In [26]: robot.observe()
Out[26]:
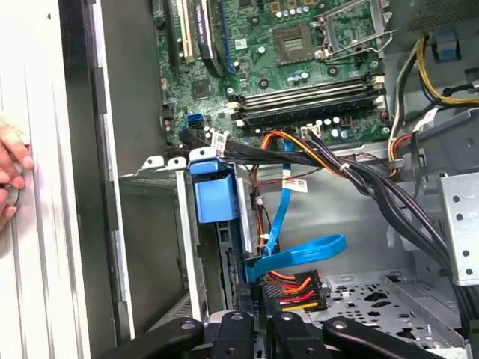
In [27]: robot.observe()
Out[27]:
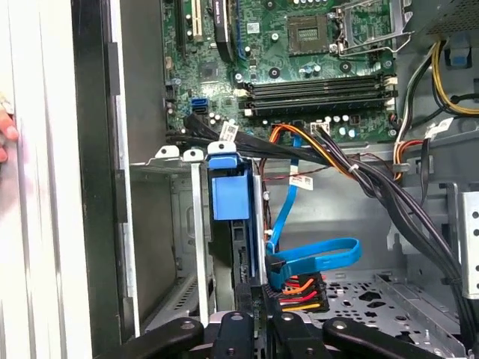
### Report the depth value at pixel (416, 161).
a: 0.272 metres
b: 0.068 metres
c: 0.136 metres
a: 0.272 metres

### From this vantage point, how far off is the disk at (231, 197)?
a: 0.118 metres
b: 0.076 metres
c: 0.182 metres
c: 0.182 metres

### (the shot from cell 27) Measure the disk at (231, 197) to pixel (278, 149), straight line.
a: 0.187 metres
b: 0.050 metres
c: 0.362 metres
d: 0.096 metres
d: 0.096 metres

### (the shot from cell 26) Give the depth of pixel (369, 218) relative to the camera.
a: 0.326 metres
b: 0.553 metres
a: 0.326 metres

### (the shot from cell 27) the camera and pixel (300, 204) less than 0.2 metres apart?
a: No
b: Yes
a: No

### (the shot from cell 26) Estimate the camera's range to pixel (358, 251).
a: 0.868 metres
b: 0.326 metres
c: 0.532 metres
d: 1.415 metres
b: 0.326 metres

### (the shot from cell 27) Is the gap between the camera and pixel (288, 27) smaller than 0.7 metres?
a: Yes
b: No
a: Yes

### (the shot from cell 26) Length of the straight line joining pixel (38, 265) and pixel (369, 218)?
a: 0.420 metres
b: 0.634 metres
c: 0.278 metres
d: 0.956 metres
a: 0.420 metres

